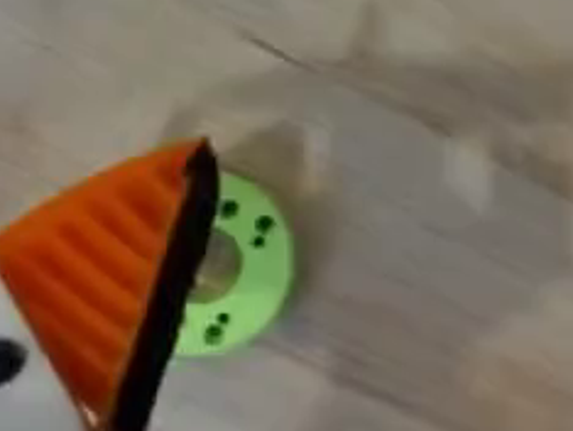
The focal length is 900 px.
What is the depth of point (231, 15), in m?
0.445
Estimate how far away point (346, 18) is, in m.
0.454
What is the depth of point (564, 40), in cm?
47.3
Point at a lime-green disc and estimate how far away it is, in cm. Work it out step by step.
Location: (243, 290)
Endpoints: (224, 354), (266, 195)
Apparent size = sqrt((266 - 224)^2 + (354 - 195)^2) = 164 px
Physical size: about 7.9 cm
Depth = focal length * physical size / apparent size = 900 * 7.9 / 164 = 43.4 cm
